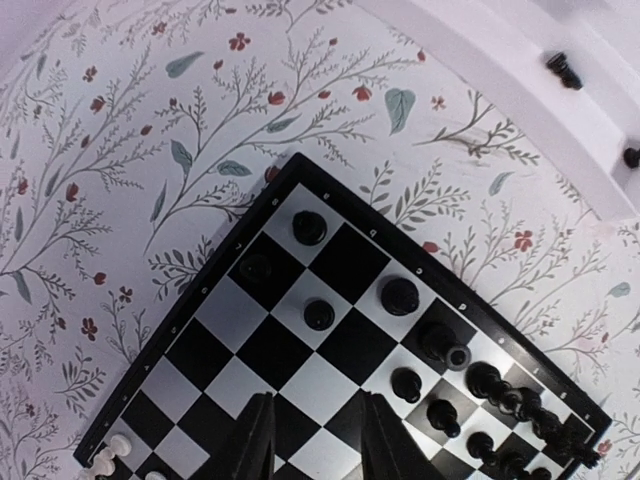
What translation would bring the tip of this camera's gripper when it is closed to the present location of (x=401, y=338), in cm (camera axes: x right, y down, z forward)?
(4.4, 0.2, 7.6)

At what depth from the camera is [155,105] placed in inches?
8.58

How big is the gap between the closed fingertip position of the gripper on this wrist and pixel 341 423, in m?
0.09

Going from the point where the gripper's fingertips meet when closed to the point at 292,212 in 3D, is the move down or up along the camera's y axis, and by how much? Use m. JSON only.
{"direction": "up", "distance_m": 0.064}

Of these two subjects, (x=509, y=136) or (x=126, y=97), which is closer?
(x=509, y=136)

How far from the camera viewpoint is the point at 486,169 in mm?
192

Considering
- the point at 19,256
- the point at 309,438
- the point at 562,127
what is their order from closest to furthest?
the point at 309,438 → the point at 562,127 → the point at 19,256

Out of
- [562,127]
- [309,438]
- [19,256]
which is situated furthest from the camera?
[19,256]

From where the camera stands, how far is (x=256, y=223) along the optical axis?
184mm

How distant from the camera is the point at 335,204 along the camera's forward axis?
0.18 metres

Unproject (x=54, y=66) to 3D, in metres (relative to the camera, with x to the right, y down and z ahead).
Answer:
(-0.259, -0.166, 0.238)

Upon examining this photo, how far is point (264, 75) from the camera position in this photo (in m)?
0.21

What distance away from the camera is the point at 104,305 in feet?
0.67

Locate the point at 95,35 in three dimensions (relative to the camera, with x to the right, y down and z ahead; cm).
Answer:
(-20.9, -18.8, 23.6)

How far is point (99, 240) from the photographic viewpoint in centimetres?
21.1

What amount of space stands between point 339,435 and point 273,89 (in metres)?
0.21

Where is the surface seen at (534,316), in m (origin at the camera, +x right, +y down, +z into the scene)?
(0.135, 0.051, 0.179)

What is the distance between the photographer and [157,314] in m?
0.20

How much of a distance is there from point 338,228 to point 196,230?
0.295 feet

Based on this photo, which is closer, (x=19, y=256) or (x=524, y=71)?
(x=524, y=71)

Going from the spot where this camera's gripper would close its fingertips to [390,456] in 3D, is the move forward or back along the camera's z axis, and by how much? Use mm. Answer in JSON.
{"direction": "back", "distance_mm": 33}

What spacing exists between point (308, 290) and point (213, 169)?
0.322ft

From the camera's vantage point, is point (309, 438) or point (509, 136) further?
point (509, 136)

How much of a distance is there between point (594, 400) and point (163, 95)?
382mm

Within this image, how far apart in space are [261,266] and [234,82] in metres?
0.13

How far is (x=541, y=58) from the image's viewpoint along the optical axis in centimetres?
19.4

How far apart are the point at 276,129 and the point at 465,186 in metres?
0.12
